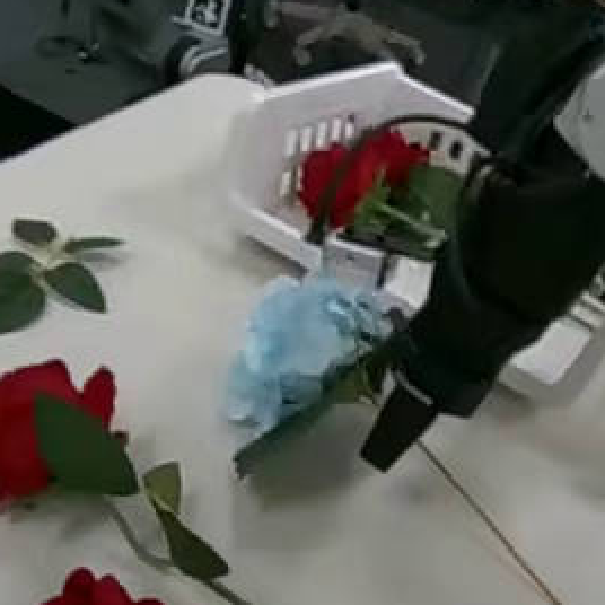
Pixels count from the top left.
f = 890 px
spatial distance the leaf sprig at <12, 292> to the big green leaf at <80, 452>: 23 centimetres.
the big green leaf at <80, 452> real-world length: 6 centimetres.
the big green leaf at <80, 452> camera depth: 45 centimetres.
